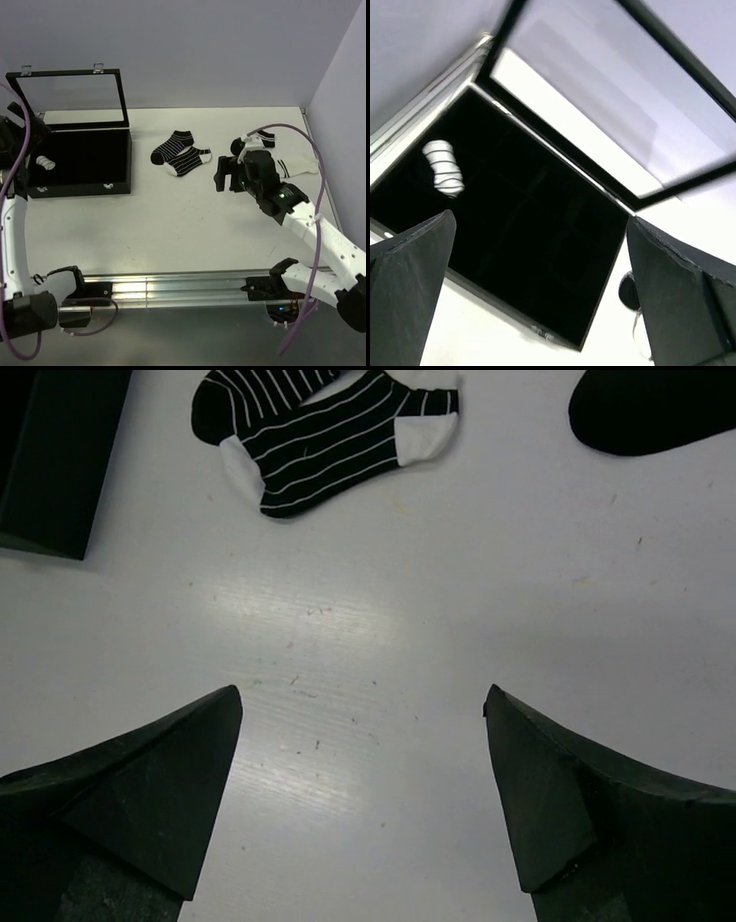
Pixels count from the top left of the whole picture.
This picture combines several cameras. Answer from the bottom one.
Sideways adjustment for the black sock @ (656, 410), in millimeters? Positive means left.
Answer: -200
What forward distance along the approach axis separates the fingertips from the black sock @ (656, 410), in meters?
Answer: 0.248
